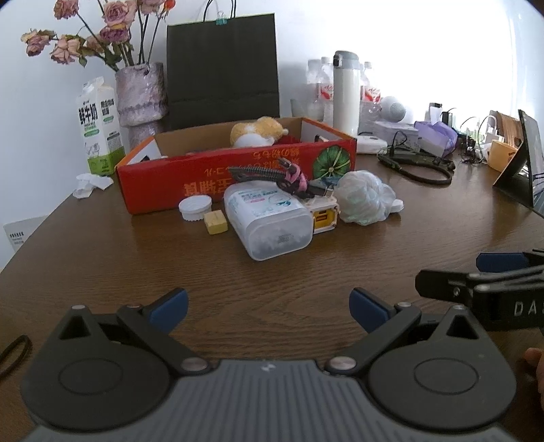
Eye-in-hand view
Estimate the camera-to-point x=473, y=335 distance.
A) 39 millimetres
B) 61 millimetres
B) 61 millimetres

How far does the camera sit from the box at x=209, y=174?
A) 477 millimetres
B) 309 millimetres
B) 309 millimetres

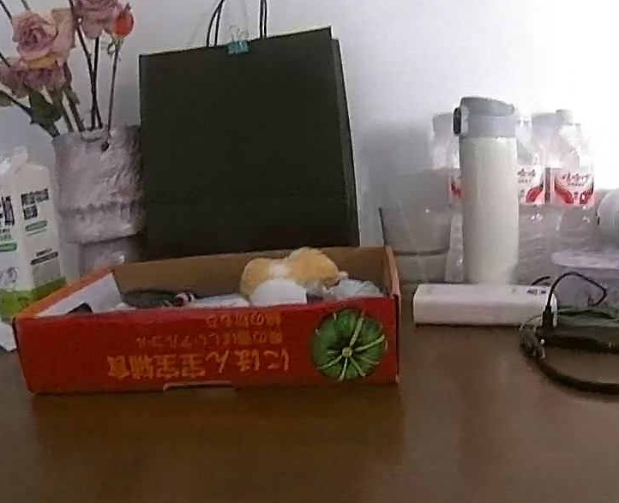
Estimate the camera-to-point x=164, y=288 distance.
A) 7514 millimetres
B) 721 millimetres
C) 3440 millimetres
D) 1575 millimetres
B) 721 millimetres

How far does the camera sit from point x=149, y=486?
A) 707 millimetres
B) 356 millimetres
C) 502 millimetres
B) 356 millimetres

